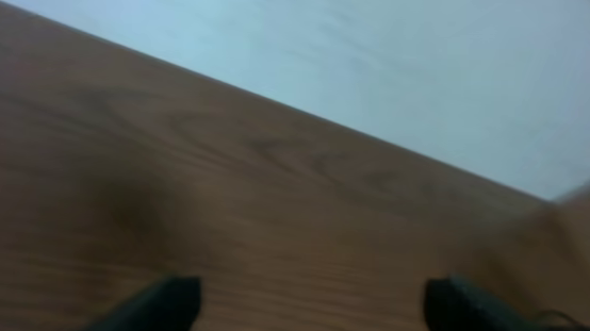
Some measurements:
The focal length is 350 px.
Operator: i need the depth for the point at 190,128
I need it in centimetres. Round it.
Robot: 43
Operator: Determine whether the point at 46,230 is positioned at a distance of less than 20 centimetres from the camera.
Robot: nope
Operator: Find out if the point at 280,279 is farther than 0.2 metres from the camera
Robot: yep
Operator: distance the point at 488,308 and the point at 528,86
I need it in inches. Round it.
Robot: 26
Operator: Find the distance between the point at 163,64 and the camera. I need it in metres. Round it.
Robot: 0.47
